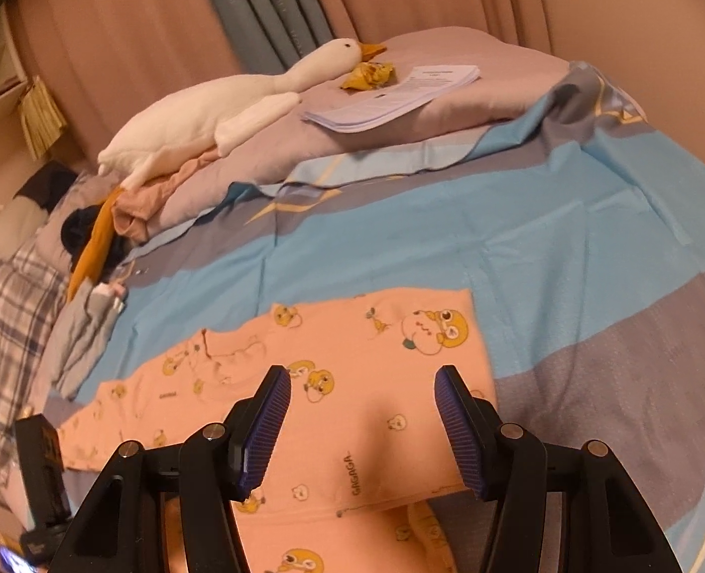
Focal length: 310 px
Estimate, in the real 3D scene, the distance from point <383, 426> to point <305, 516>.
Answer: My estimate is 85 millimeters.
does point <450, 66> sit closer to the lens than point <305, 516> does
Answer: no
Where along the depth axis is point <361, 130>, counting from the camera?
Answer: The depth is 386 millimeters.
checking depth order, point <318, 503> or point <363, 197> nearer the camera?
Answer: Point <318, 503> sits closer.
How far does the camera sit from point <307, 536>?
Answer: It's about 155 millimeters away.
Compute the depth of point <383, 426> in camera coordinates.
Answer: About 190 millimeters from the camera.
